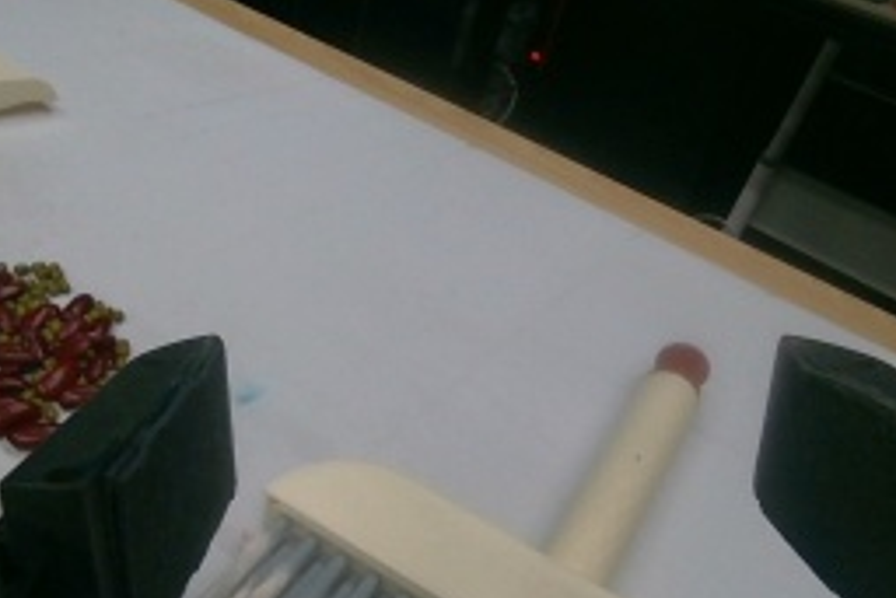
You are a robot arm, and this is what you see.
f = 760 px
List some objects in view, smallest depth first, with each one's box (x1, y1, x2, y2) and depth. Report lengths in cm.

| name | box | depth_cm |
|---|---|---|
| red kidney bean | [7, 423, 56, 451] | 22.3 |
| red kidney bean | [35, 360, 80, 399] | 24.3 |

